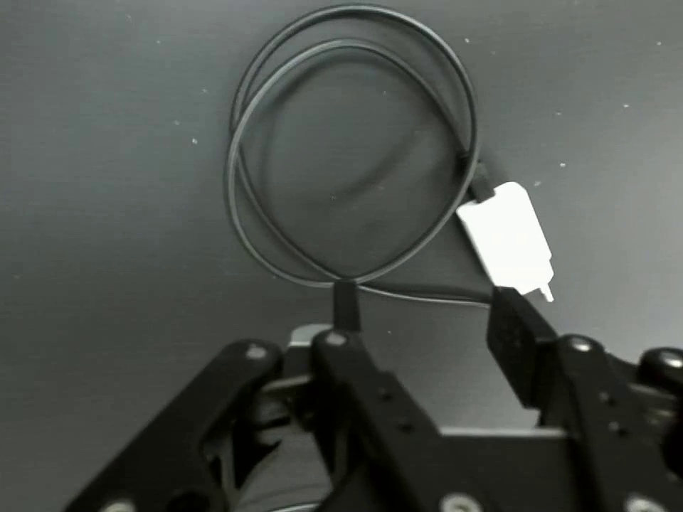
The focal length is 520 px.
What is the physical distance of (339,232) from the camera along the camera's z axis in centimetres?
32.4

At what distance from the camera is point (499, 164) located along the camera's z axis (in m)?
0.31

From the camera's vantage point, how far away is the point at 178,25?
0.878 feet

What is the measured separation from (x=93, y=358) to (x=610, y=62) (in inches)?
14.42

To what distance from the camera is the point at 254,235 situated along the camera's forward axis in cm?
32.1

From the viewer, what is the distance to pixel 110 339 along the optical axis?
0.34 m

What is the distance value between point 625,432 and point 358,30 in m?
0.24

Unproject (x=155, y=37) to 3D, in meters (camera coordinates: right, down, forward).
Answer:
(-0.096, -0.113, 0.269)

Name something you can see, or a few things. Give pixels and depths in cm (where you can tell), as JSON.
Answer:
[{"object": "looped cable", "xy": [344, 44]}, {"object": "plug", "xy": [508, 238], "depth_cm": 32.0}]

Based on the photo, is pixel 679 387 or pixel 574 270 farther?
pixel 574 270

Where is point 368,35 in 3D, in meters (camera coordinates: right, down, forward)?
(0.014, -0.117, 0.276)

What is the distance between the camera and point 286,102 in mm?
288

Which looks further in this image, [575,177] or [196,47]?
[575,177]

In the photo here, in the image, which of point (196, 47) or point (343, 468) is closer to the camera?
point (343, 468)

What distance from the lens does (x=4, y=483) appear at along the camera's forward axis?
392mm

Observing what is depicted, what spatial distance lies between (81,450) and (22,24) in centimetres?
29.0

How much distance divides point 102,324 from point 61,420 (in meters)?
0.09

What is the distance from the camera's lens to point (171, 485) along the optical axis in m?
0.08
